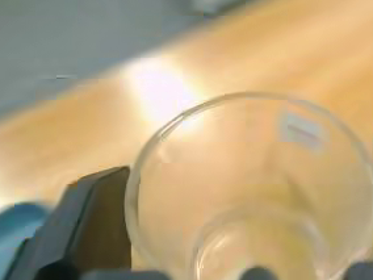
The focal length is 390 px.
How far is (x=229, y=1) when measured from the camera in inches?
75.13

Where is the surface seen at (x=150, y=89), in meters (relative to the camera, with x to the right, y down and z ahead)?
(-0.035, -0.050, 0.418)

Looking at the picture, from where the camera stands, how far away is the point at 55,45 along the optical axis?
1.89 metres

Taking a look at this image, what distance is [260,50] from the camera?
43.7cm

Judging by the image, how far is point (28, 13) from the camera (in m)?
2.07

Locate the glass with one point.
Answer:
(252, 183)

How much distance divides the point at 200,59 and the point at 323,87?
0.448 feet

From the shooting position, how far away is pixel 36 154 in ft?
1.26

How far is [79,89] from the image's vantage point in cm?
43.2

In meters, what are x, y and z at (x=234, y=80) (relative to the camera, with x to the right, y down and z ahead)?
(0.050, -0.061, 0.411)

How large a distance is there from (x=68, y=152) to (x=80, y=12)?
5.869 feet

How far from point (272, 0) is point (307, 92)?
0.16 m

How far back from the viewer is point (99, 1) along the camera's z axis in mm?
2063

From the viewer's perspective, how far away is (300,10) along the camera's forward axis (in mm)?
474
